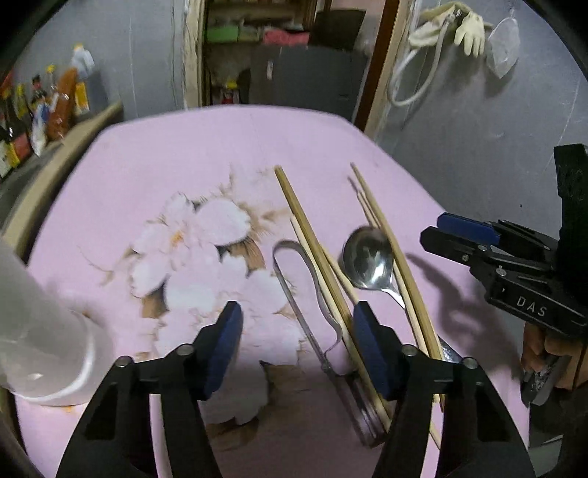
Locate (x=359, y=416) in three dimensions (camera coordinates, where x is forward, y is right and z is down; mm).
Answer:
(97, 36, 94)

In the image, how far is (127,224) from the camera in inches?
6.07

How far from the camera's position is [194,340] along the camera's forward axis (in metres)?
0.080

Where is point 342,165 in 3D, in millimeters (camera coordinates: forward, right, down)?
(247, 55, -96)

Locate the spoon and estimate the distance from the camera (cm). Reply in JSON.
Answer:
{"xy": [368, 257], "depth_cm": 14.6}

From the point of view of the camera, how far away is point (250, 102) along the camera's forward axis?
4.088 ft

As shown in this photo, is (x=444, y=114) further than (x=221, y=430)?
Yes

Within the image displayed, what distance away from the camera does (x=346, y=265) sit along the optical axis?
0.497 ft

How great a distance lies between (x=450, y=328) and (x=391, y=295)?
0.058 metres

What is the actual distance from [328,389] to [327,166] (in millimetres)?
218

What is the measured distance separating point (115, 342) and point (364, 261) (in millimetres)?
173

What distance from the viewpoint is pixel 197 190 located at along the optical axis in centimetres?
18.7

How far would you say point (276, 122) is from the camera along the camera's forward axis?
29.8 cm

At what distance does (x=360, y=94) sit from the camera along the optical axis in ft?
3.271

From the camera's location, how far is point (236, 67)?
134.5 centimetres

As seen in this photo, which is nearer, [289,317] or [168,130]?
[289,317]

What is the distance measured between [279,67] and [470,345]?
114.7cm

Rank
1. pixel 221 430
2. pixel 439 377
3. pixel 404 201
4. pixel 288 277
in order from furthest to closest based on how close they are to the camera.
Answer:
pixel 404 201
pixel 288 277
pixel 221 430
pixel 439 377
